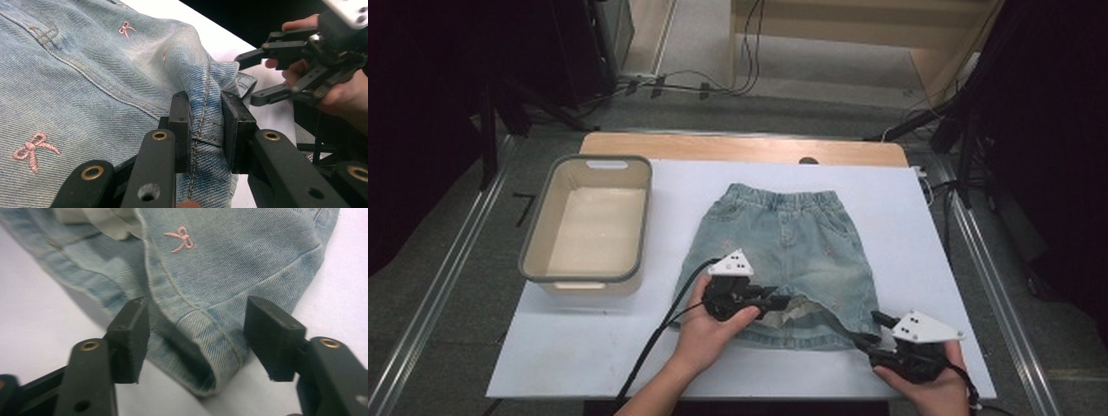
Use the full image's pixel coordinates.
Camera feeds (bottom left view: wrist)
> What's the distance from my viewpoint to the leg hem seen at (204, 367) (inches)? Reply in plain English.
It's about 3.6 in away.
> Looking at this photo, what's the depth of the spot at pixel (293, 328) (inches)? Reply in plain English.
About 2.8 in.
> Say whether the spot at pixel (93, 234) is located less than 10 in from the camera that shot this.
Yes.
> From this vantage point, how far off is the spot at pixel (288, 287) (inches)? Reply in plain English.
4.4 in, roughly.
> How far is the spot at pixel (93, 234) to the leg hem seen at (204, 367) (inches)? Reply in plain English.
Looks like 4.9 in.
